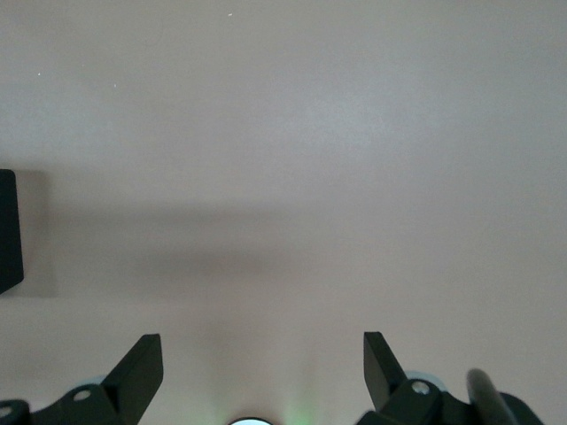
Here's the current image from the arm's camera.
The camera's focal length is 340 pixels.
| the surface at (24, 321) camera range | 699 mm |
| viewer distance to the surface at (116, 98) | 619 mm |
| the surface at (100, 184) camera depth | 647 mm |
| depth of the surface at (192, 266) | 667 mm |
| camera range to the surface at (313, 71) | 600 mm |
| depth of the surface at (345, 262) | 657 mm |
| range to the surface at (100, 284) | 680 mm |
